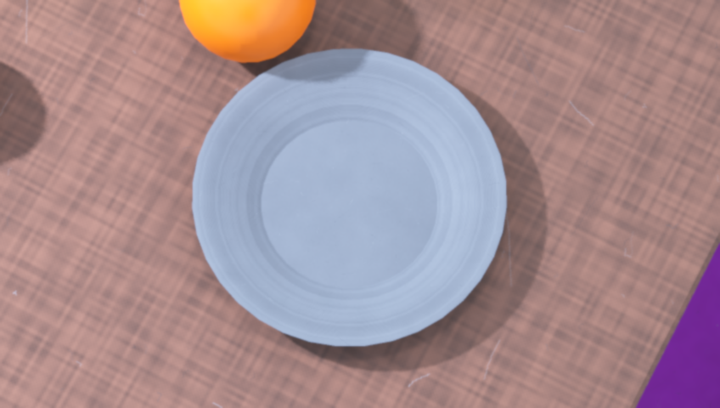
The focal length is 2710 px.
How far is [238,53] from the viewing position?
150.3 centimetres

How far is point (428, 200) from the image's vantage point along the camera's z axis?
151.3cm

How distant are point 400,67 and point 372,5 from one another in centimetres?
5.1

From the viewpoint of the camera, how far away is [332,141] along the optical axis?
1.524m

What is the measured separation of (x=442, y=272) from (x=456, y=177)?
0.057 m

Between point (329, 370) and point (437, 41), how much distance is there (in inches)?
8.02

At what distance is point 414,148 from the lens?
1523 millimetres

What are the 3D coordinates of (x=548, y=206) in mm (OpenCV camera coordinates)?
(106, 2, 1517)

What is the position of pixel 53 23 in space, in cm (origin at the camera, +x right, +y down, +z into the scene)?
(-17.6, -10.3, 155.1)

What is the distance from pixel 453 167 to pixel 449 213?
0.087 ft

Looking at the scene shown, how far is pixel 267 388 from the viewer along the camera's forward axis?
4.863 feet

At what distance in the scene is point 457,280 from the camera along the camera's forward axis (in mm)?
1486

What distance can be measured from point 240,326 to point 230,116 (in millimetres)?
119

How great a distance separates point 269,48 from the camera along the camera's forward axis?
1.502m

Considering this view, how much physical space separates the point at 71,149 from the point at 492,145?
237 mm

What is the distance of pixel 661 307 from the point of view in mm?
1498

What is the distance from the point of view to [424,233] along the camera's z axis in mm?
1507

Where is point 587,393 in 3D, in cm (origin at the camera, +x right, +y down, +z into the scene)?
(12.4, 10.3, 148.2)
